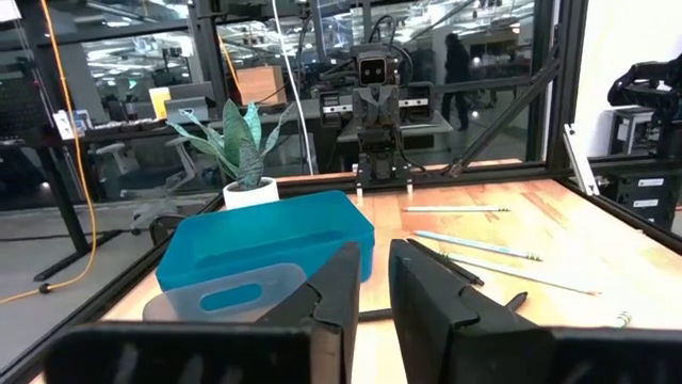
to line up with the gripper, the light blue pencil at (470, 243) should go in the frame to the left.
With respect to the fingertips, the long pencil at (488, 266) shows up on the right side of the frame.
